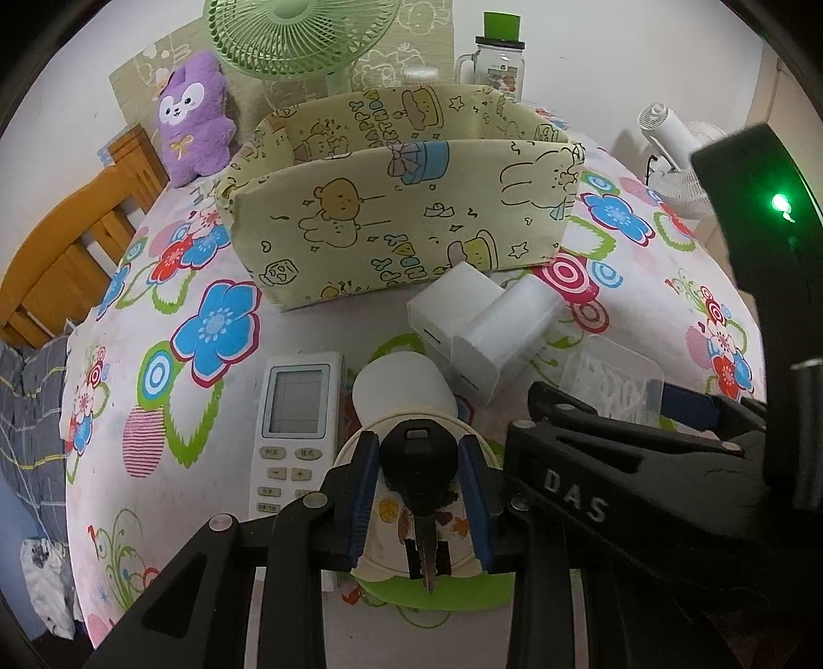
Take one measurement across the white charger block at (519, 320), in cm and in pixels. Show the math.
Physical size ≈ 6.6 cm
Edge pixels: (460, 380), (552, 288)
Apparent size = √((552 - 460)² + (380 - 288)²) = 130 px
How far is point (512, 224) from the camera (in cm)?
16.5
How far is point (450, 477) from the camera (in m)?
0.119
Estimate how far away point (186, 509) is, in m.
0.139
